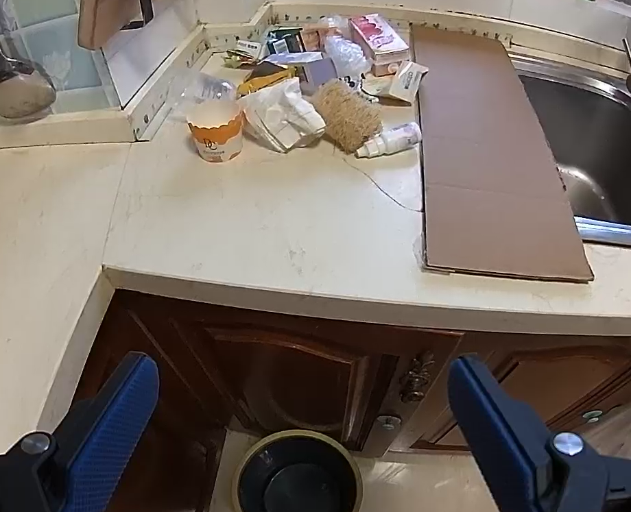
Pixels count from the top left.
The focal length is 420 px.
Query: Let me know the depth of the paper cup located at (x=217, y=133).
Result: Approx. 41.1 cm.
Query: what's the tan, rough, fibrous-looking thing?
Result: looks like a scrubbing sponge or loofah
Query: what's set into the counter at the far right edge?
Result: That's a metal sink.
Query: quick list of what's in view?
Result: A countertop with a cardboard sheet, a paper cup, a small white bottle, a fibrous scrubber, crumpled paper and small boxes, plus a sink, wooden cabinets, a dark round container on the floor and the gripper's fingers.
Query: Which is closer: the spot at pixel (x=331, y=262), the flat cardboard sheet located at (x=494, y=151)?
Result: The spot at pixel (x=331, y=262).
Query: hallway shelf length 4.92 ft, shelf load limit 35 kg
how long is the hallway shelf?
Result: The hallway shelf is 4.92 ft long.
